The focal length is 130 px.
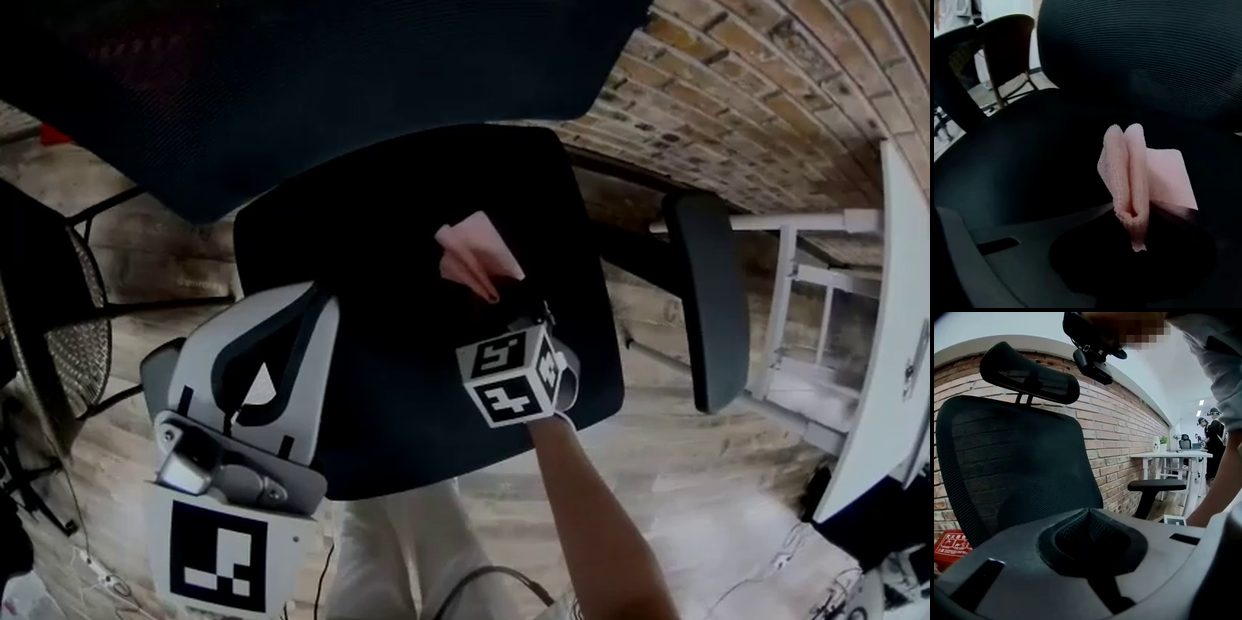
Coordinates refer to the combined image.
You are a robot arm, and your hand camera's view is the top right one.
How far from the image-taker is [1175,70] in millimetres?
127

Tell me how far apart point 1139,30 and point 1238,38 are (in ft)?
0.445

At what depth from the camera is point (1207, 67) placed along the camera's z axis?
0.318ft

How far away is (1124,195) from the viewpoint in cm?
9.6

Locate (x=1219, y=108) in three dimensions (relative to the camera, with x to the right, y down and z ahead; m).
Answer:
(0.188, -0.064, 0.120)

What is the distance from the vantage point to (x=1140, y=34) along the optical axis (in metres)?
0.122

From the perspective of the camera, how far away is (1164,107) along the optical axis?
0.176m

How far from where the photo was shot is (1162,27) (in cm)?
10.1

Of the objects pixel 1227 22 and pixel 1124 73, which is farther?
pixel 1124 73

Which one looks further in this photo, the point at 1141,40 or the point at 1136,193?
the point at 1141,40

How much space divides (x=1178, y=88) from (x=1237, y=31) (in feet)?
0.384

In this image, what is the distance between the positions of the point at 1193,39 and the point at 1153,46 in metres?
0.054

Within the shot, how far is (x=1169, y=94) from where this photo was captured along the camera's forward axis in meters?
0.155

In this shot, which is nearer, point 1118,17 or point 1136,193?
point 1136,193

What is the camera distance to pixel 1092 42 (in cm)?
16.7

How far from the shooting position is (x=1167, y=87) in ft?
0.492

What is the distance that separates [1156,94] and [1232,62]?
122mm

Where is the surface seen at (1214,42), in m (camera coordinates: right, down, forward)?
(0.140, -0.136, 0.072)

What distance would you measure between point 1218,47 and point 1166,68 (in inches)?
3.11

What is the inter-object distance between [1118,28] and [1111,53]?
3.8 cm

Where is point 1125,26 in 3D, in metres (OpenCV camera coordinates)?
(0.036, -0.172, 0.126)
